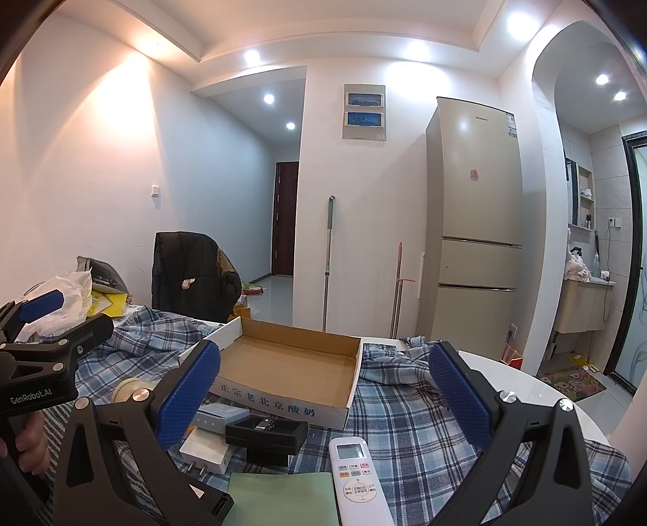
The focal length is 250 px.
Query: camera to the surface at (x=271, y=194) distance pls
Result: ~4416 millimeters
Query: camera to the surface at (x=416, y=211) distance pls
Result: ~1618 millimeters
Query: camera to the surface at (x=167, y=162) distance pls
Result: ~1801 millimeters
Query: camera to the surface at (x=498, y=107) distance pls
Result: ~1332 millimeters
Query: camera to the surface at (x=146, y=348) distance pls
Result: ~345 millimeters
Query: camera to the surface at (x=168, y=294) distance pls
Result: ~1417 millimeters
